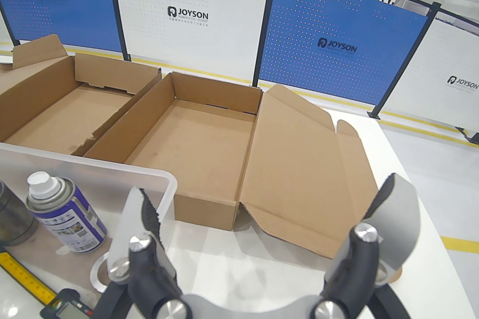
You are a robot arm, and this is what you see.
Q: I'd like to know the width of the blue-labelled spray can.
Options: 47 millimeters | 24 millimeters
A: 47 millimeters
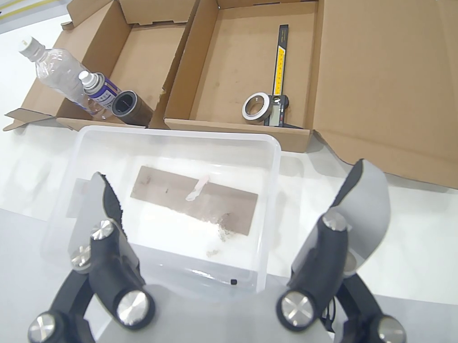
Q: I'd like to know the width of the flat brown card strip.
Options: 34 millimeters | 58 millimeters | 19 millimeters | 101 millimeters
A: 58 millimeters
